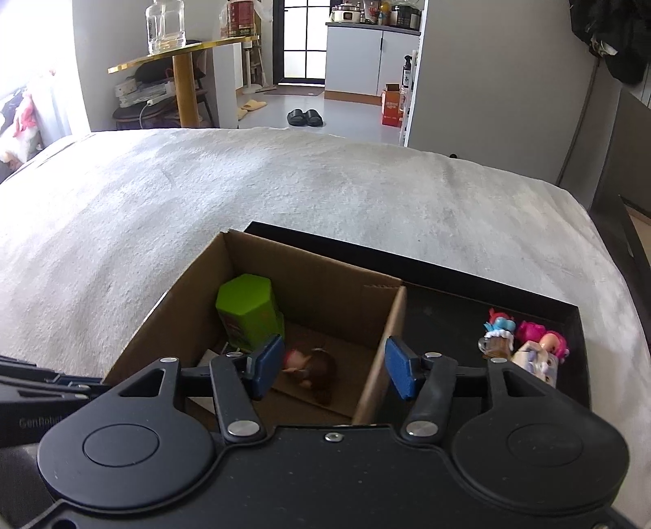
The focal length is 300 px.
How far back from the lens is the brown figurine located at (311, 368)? The camera is 21.9 centimetres from the brown figurine located at (311, 368).
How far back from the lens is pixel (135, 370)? The camera is 16.1 centimetres from pixel (135, 370).
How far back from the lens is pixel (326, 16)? The camera is 218.2 centimetres from pixel (326, 16).
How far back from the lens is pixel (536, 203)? The camera is 49.1 centimetres from pixel (536, 203).
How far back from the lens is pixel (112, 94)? The camera is 108.0 centimetres from pixel (112, 94).
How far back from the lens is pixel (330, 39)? The camera is 203.1 centimetres from pixel (330, 39).
